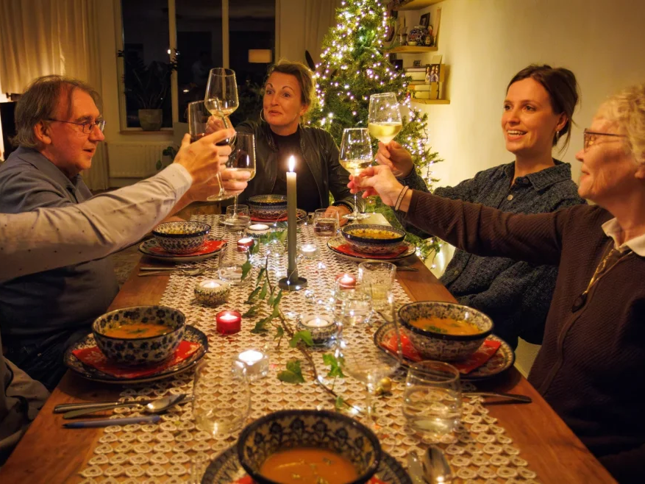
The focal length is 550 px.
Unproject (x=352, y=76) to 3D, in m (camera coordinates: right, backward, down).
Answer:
(0.26, -4.84, -1.45)

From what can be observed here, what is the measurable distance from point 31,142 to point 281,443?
1.51 metres

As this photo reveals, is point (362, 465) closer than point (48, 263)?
Yes

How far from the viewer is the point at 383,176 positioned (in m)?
1.89

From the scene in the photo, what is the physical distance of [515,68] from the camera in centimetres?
336

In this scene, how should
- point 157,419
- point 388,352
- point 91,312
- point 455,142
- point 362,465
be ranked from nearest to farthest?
point 362,465 < point 157,419 < point 388,352 < point 91,312 < point 455,142

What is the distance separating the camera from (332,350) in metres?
1.25

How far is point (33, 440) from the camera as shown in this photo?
90 cm

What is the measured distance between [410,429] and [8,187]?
140 centimetres

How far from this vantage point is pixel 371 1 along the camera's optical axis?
474cm

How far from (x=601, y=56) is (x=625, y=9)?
0.22 m

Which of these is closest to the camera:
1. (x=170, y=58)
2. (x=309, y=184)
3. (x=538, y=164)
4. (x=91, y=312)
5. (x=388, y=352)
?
(x=388, y=352)

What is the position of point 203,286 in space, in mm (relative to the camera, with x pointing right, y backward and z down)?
(-330, -1512, 123)

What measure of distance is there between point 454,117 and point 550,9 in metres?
1.57

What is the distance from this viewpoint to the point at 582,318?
51.1 inches

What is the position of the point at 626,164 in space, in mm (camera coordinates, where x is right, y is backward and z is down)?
(687, -1273, -175)

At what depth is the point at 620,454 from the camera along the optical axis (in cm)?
114

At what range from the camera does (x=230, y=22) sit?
25.3ft

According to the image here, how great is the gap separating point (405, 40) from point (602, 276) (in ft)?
14.4

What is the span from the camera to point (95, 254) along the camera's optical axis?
1.16 m

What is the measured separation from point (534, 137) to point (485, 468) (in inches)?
59.9

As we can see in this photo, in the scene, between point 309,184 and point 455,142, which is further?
point 455,142
